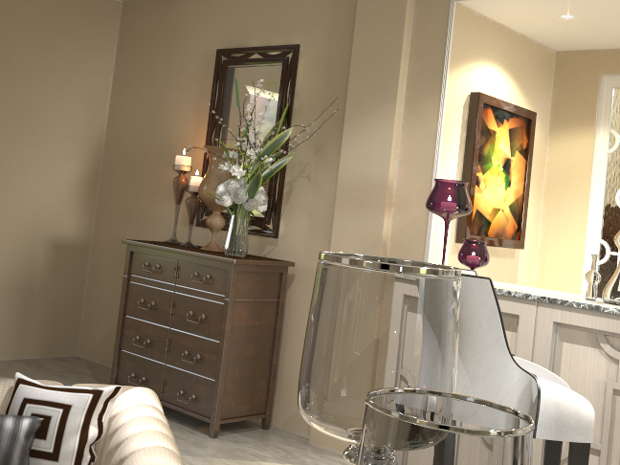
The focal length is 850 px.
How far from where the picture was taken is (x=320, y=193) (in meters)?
4.16

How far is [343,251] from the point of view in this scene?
3976mm

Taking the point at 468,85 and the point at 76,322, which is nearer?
the point at 468,85

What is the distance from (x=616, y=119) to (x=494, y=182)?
0.82m

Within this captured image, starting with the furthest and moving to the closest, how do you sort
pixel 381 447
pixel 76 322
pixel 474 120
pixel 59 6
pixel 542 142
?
pixel 76 322, pixel 59 6, pixel 542 142, pixel 474 120, pixel 381 447

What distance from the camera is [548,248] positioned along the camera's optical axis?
457 cm

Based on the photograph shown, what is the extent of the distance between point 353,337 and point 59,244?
4.09m

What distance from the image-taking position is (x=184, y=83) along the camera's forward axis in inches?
190

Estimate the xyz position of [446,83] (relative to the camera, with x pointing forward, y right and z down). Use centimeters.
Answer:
(374, 60, -66)

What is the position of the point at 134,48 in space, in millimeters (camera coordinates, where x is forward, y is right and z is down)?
(5145, -1093, -1145)

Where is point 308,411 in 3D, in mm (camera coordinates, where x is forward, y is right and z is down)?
(1393, -4, 285)

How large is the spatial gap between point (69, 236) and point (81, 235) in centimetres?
9

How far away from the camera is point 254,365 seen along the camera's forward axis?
4.07m

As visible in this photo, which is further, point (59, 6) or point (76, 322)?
point (76, 322)

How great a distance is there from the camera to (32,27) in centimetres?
477

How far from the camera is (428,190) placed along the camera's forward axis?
3.78 metres

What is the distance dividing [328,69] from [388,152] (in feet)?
1.99

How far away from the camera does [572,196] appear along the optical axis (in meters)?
4.50

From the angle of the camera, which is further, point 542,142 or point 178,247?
point 542,142

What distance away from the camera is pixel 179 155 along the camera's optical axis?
482cm

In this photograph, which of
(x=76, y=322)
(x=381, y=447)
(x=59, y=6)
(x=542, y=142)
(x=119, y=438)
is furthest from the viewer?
(x=76, y=322)

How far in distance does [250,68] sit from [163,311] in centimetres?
137

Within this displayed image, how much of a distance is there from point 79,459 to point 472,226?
243 centimetres
